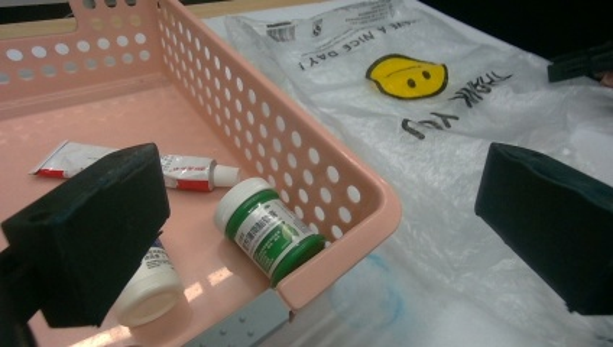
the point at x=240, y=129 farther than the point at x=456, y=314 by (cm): 3.4
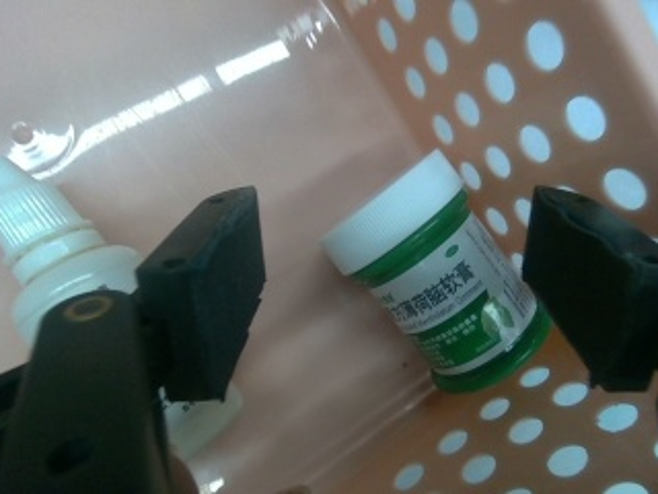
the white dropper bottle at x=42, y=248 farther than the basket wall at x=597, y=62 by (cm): 3.7
